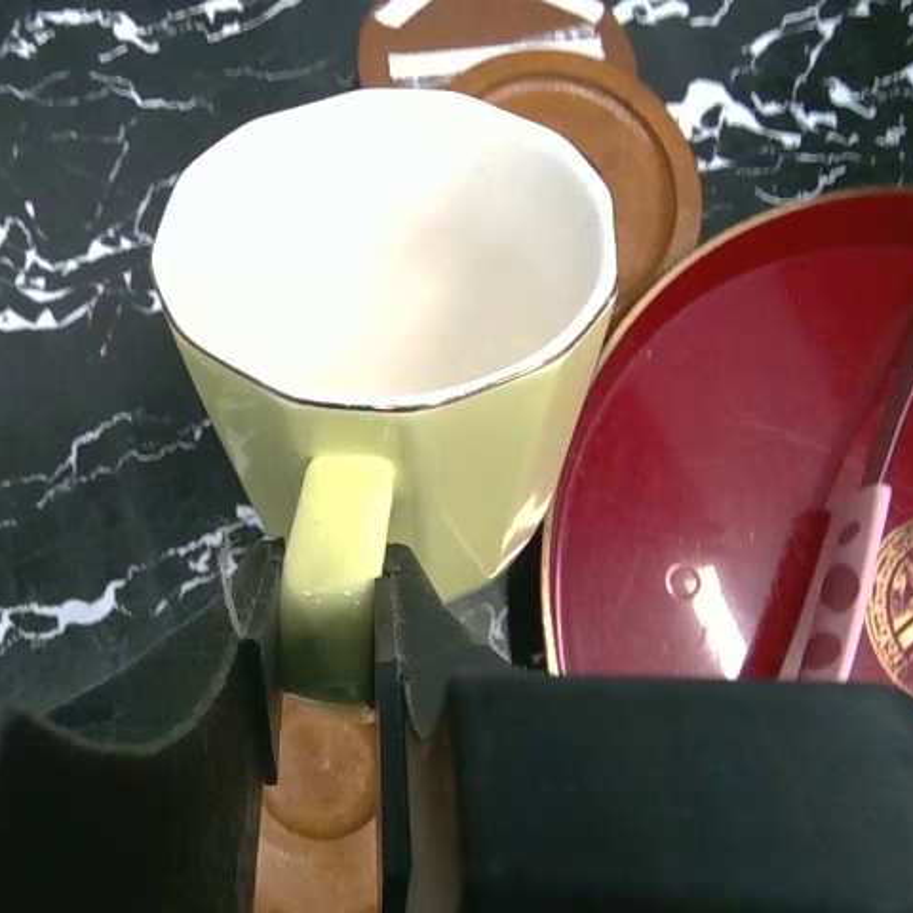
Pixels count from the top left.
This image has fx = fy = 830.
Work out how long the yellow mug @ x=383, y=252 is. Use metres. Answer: 0.104 metres.
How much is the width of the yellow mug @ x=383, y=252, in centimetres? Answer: 6.9 centimetres.
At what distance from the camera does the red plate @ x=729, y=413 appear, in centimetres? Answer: 29.2 centimetres.
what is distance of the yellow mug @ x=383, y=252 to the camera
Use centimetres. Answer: 15.3 centimetres.
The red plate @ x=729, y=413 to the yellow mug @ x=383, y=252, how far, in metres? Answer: 0.187 metres.
